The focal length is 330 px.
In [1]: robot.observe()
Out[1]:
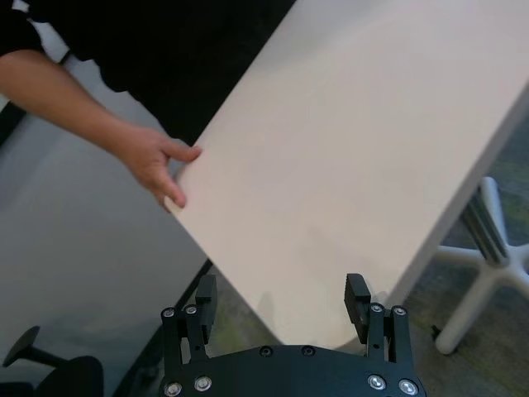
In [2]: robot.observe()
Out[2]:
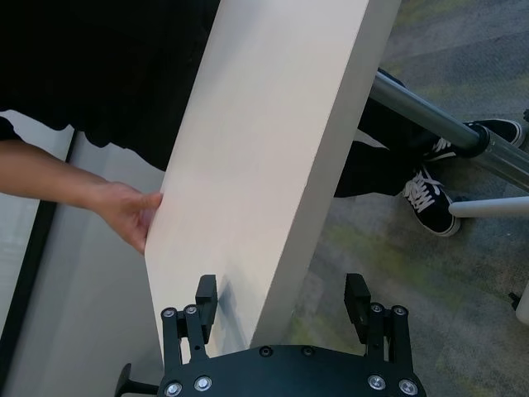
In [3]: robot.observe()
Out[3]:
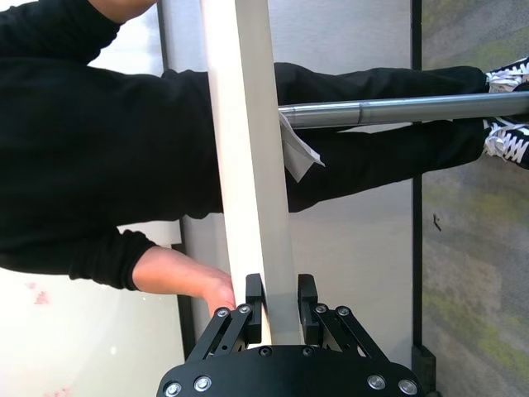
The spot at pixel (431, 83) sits 800 mm from the camera.
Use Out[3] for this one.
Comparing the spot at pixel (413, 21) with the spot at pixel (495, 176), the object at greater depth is the spot at pixel (413, 21).
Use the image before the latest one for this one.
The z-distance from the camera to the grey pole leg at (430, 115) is 401 mm.
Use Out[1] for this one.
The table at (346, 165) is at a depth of 240 mm.
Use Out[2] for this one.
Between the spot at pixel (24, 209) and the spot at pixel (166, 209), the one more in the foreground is the spot at pixel (166, 209).
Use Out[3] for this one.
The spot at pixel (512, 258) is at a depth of 887 mm.
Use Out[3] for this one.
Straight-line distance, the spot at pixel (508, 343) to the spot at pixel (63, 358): 1513 mm.
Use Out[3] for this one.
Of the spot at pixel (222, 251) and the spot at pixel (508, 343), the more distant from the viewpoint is the spot at pixel (222, 251).
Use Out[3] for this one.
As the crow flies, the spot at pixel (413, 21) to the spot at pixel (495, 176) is 652 mm.
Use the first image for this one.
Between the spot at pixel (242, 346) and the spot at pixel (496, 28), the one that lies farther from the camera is the spot at pixel (242, 346).
